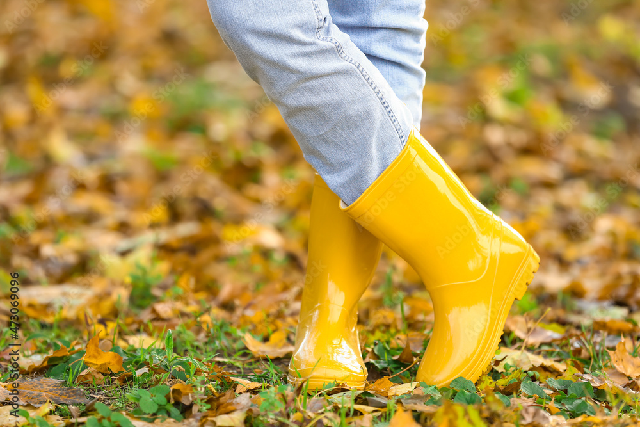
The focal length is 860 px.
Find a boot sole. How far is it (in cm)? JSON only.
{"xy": [504, 312], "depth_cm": 116.0}
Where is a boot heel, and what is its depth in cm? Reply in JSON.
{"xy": [527, 273], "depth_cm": 117.7}
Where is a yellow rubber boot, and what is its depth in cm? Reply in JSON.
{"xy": [448, 257], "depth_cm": 112.6}
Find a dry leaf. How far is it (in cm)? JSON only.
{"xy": [48, 392], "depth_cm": 107.5}
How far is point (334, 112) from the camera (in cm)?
104.9
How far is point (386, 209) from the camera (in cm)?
109.3
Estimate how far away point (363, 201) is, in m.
1.082
